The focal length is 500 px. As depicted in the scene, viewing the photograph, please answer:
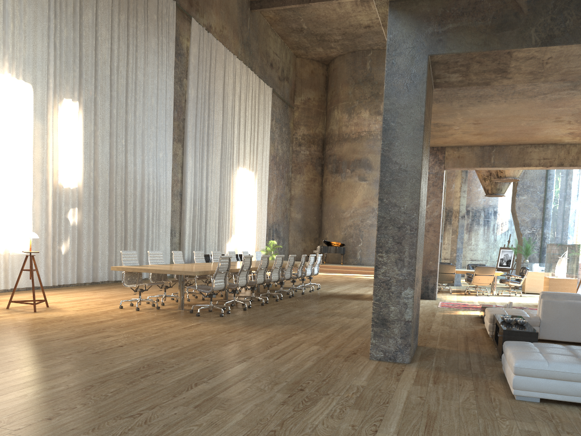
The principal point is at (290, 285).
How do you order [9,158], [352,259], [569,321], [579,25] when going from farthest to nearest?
[352,259] → [9,158] → [569,321] → [579,25]

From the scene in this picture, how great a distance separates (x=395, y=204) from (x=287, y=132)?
74.8ft

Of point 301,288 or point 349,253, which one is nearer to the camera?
point 301,288

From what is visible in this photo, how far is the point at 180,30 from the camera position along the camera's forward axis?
16300 millimetres

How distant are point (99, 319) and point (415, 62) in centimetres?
557

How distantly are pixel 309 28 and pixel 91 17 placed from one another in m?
14.1

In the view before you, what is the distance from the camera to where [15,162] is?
34.1 feet

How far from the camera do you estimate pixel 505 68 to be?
5.48 metres

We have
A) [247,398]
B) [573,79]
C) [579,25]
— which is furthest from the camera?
[573,79]

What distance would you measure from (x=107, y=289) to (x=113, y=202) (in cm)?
262

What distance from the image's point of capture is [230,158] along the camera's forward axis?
20.0 metres

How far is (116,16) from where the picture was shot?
42.7ft

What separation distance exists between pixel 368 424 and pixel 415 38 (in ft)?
13.2

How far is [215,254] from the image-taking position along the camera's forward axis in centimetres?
1228

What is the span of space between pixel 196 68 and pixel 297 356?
47.6ft

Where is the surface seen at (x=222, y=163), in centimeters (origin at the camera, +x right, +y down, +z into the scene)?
(-265, -472, 1934)

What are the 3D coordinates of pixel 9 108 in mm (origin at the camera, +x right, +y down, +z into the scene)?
(-5689, -3582, 10110)

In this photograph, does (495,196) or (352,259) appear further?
(352,259)

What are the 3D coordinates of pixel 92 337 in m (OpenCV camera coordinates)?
(-2.45, 0.64, 6.17)

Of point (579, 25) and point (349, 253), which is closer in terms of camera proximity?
point (579, 25)

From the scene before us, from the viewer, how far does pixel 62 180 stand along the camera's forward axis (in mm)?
11620

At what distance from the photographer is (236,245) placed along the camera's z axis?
2104 centimetres

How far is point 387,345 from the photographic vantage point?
5506 mm
